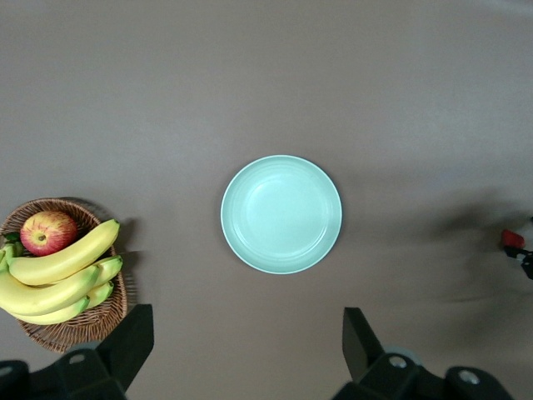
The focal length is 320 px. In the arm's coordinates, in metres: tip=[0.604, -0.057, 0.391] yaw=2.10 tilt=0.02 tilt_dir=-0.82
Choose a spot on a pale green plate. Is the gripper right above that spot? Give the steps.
Pale green plate: pixel (281, 208)
Going straight down, the gripper lands at: (267, 219)
Gap right in the picture: about 0.024 m
Gap up in the picture: about 0.018 m
Picture right, in the arm's axes = (cos(yaw), sin(yaw)) = (cos(2.10), sin(2.10)) = (-0.505, 0.863)
Picture up, in the arm's axes = (-sin(yaw), cos(yaw)) = (-0.863, -0.505)
Move = gap right * picture right + gap up * picture up = 0.024 * (-0.505, 0.863) + 0.018 * (-0.863, -0.505) = (-0.028, 0.012) m
Goal = tip + move = (0.604, -0.057) + (-0.028, 0.012) = (0.576, -0.045) m
Length of the move = sqrt((-0.028)^2 + 0.012^2) = 0.030 m
Lined up (within 0.02 m)? 0.030 >= 0.02, so no
